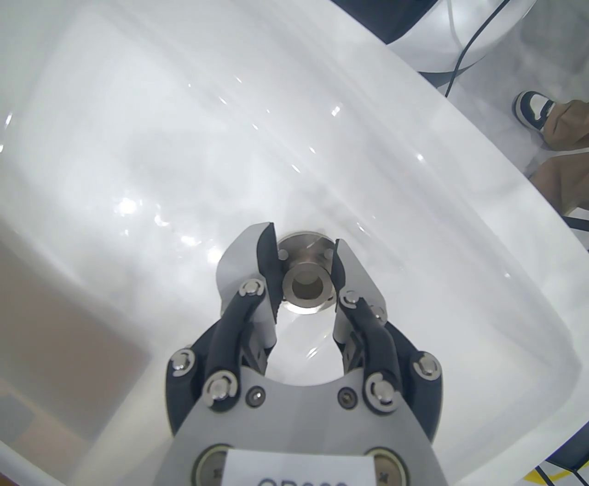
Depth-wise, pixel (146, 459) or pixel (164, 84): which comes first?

Pixel (164, 84)

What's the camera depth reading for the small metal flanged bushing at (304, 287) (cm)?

Roughly 14 cm

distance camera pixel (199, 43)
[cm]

Roughly 11 cm

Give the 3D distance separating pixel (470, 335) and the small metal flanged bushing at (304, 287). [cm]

Roughly 15 cm

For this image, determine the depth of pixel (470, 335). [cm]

Roughly 17 cm

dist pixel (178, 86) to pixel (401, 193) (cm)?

Roughly 15 cm

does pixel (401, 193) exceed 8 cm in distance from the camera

Yes

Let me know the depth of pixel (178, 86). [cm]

Roughly 12 cm

